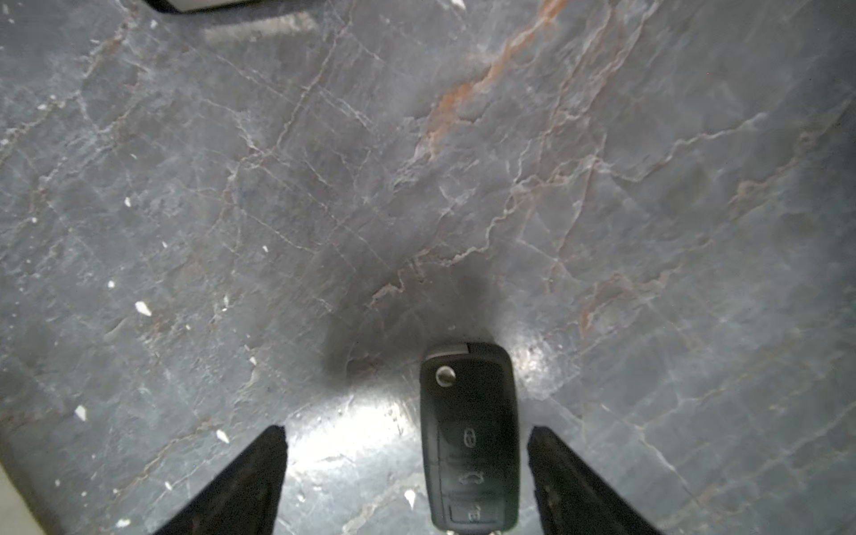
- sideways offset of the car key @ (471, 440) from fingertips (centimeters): right: 1.9
